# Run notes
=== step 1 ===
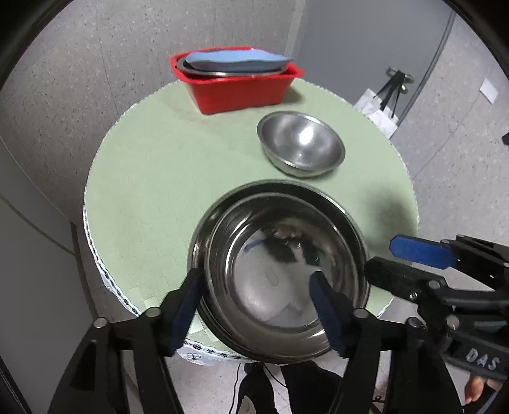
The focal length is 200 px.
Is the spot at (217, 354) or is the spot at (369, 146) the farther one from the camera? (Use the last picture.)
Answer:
spot at (369, 146)
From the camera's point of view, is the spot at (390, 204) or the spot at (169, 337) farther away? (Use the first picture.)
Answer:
spot at (390, 204)
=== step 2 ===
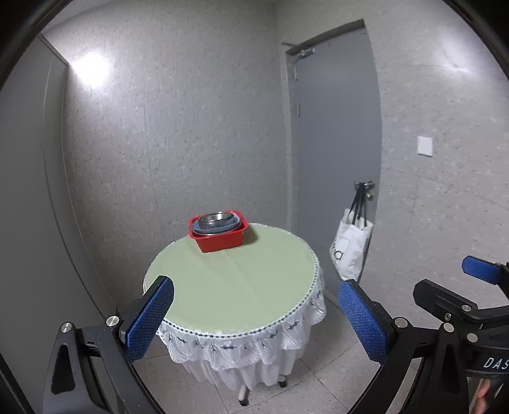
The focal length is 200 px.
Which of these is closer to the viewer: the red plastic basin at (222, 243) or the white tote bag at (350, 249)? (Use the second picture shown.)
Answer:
red plastic basin
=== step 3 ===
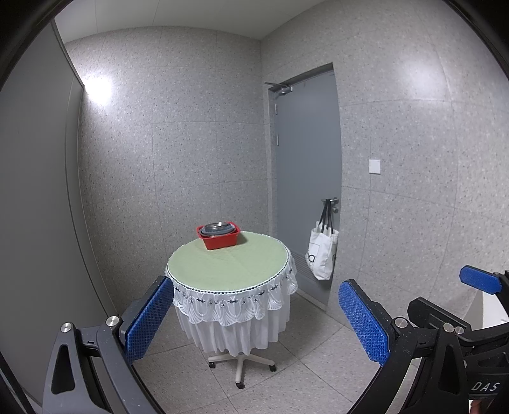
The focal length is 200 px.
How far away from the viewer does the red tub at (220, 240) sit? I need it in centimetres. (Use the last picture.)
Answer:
103.2
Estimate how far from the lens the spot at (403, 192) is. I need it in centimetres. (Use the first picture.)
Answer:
27.3
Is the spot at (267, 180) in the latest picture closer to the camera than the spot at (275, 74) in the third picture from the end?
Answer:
no
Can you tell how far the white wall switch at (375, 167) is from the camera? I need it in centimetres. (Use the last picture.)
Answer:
116.4
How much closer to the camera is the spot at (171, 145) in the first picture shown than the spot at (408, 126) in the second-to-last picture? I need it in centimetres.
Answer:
49.9
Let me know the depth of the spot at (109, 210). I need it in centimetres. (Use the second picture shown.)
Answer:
133.5
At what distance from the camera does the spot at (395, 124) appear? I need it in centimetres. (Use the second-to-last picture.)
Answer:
83.6
